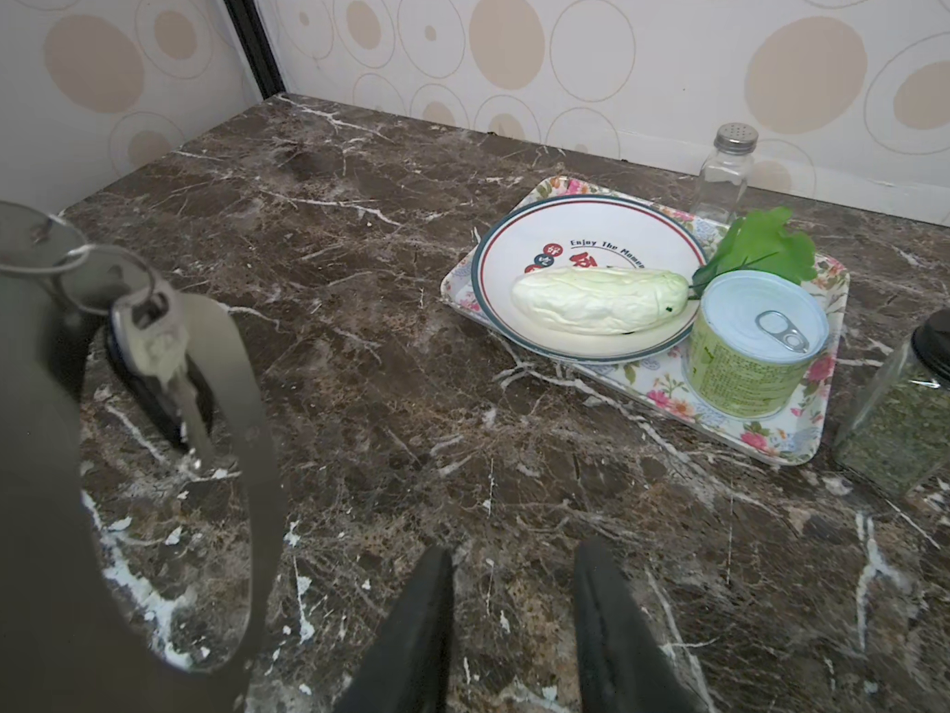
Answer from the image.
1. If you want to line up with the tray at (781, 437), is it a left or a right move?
right
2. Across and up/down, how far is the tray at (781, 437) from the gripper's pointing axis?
17.6 cm to the right, then 12.0 cm down
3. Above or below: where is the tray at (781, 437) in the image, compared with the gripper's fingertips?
above
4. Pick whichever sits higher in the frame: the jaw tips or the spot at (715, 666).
the jaw tips
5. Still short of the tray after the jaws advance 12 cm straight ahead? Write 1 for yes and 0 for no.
1
